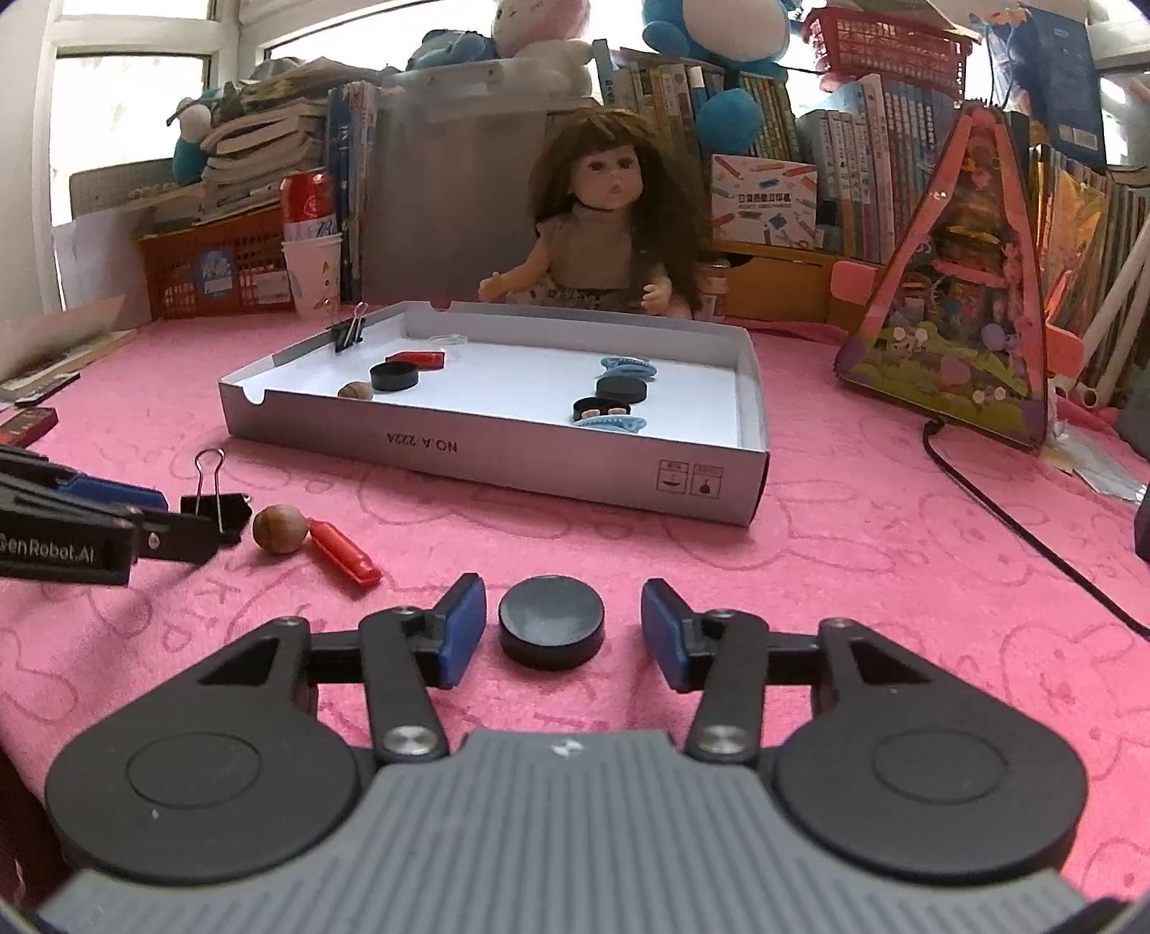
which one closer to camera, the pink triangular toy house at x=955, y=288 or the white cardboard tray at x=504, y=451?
white cardboard tray
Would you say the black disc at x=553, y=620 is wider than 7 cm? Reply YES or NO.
NO.
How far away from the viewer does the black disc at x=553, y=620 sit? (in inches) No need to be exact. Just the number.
6
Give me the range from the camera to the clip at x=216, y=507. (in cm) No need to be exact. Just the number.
19
